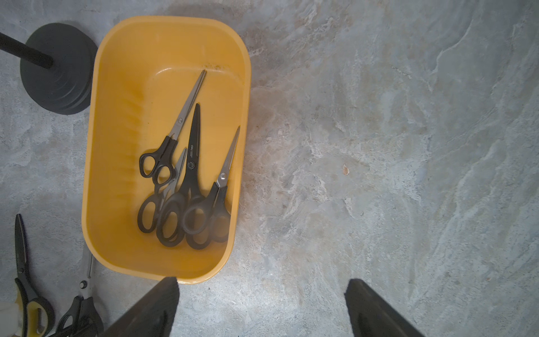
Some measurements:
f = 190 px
**Which horizontal direction in the frame should the gripper slide to get away from the scissors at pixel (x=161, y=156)?**
Right

**Which direction, right or left, takes the gripper closer to the black round stand at pixel (x=57, y=54)?**
Left

**The gripper should back off from the shallow mustard-yellow plastic storage box at pixel (x=156, y=52); which way should it move sideways?**
Right

**Compared to the scissors, is the black round stand at pixel (x=57, y=54) down or up on screen?**
Up

**If the shallow mustard-yellow plastic storage box at pixel (x=156, y=52) were slid to the scissors, which way would it move in the image, down or up?**
Down

